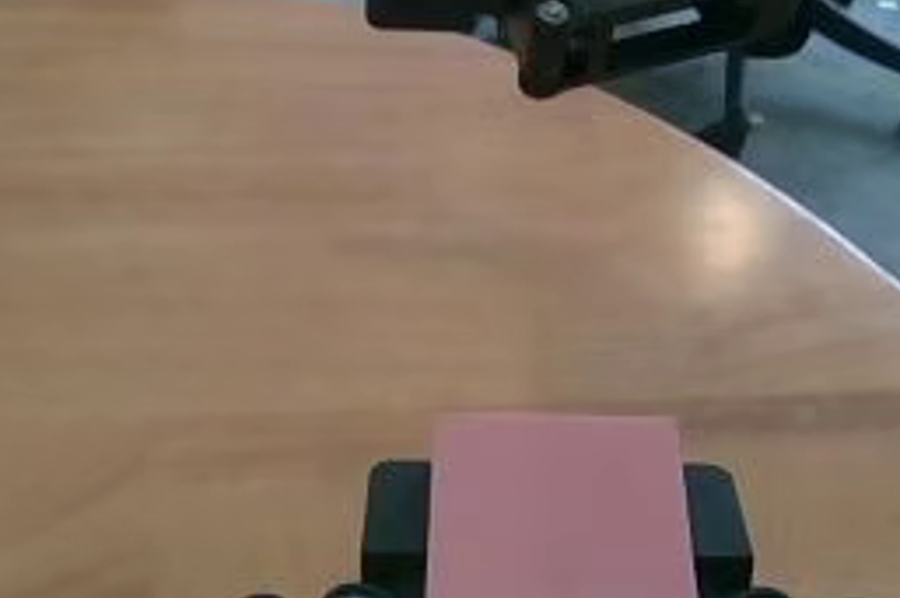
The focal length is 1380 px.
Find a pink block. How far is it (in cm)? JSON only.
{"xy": [562, 585], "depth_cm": 14.6}
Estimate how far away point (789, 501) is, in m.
0.34
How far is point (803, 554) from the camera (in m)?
0.33
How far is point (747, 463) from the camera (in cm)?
35.2
